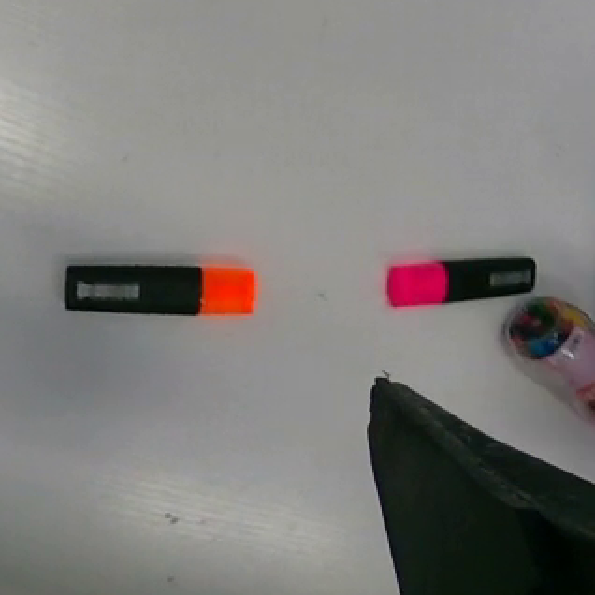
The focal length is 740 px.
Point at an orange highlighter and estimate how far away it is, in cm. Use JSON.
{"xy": [96, 287], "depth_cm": 38.5}
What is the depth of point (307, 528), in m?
0.469
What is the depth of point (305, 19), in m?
0.406
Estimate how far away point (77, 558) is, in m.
0.426
